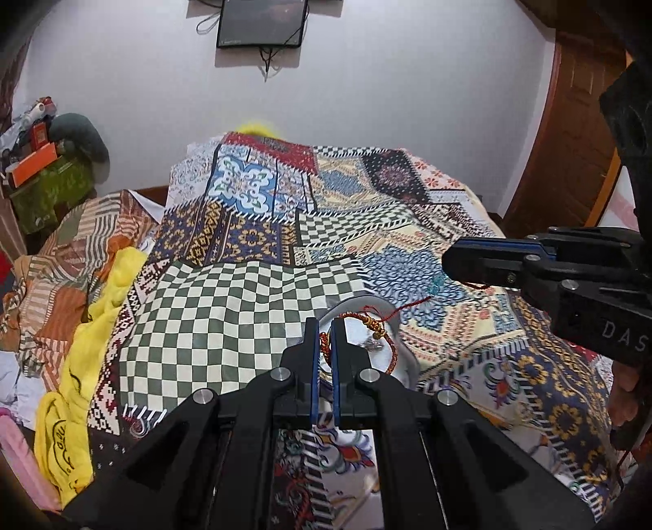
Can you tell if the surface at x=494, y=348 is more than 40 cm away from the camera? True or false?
False.
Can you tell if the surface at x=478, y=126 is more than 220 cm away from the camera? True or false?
False.
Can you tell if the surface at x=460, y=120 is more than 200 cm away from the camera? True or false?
False.
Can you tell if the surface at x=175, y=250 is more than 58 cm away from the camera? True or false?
False.
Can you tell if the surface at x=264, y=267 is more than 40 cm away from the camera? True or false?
False.
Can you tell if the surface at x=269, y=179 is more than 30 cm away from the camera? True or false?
True.
